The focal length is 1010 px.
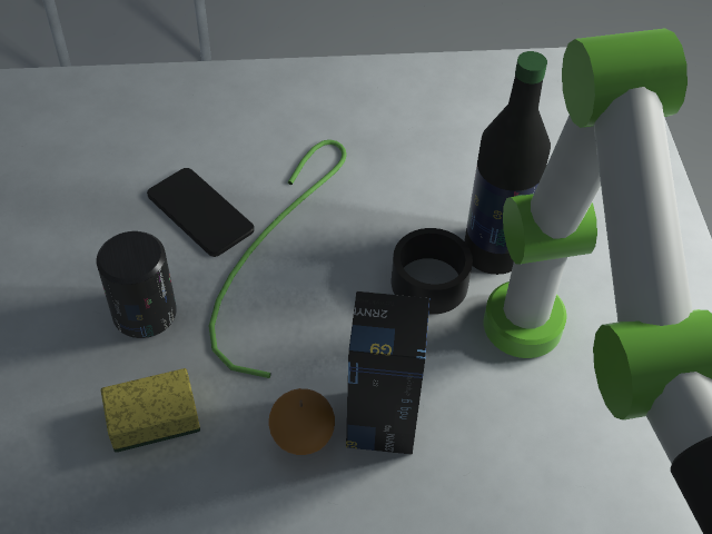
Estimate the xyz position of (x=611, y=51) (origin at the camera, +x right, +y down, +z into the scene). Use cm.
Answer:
(19.6, -16.6, 77.9)

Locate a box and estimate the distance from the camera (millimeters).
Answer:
[385,371], 952 millimeters

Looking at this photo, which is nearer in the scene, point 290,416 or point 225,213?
point 290,416

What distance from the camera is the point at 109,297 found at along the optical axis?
1.11 metres

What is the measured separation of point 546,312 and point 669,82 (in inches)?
15.33

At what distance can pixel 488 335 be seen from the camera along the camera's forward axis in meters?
1.16

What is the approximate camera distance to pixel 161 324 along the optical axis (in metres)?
1.15

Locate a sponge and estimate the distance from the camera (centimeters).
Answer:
[149, 409], 105.9 centimeters

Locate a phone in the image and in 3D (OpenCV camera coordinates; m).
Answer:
(200, 211), at (-0.195, -0.069, 1.270)

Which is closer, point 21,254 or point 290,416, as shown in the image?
point 290,416

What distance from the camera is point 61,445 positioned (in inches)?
42.30

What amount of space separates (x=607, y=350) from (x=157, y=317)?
0.57 metres

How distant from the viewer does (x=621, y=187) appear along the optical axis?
76.1cm

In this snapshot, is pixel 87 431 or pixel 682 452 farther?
pixel 87 431

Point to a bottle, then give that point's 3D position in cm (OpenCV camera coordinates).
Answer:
(507, 165), at (16.2, -10.9, 108.2)

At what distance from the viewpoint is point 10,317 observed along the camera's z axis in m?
1.18

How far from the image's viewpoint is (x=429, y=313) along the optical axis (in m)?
1.19

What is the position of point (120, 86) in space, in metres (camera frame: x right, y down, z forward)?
(-0.330, -0.254, 1.422)

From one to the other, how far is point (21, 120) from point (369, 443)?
0.68m

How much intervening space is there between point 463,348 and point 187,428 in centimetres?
32.3

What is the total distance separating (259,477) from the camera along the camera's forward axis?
41.58 inches
